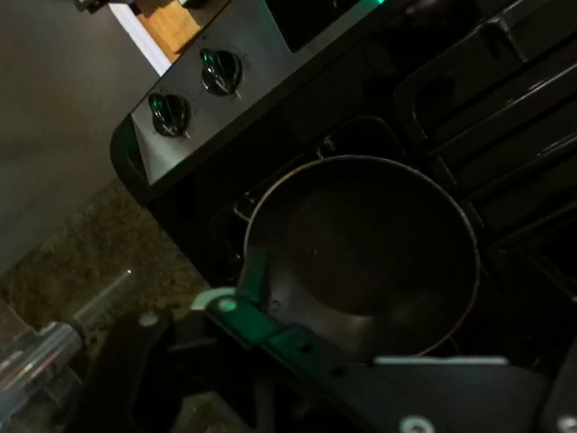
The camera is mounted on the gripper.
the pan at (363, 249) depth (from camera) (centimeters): 42
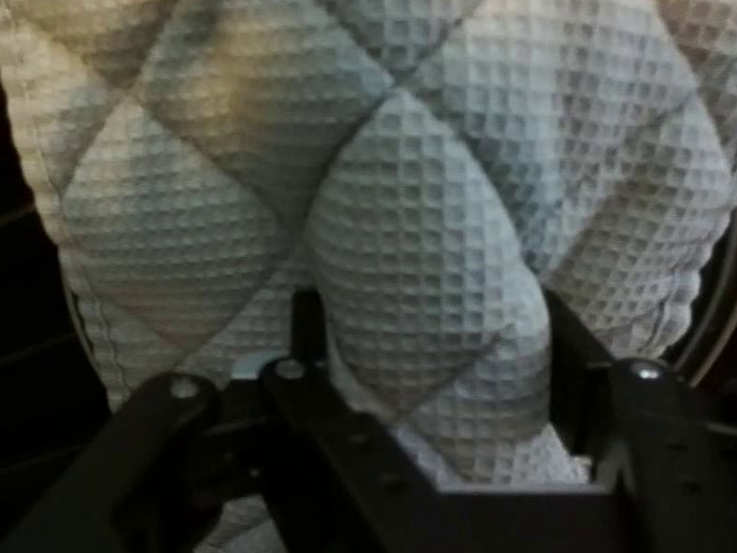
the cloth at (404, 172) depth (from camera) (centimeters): 13
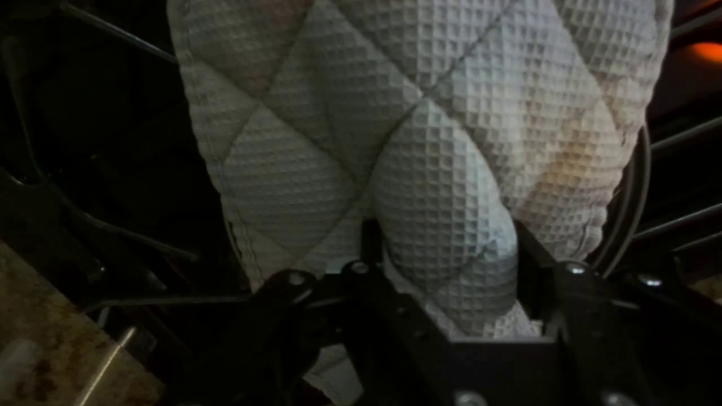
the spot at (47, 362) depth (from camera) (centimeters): 37
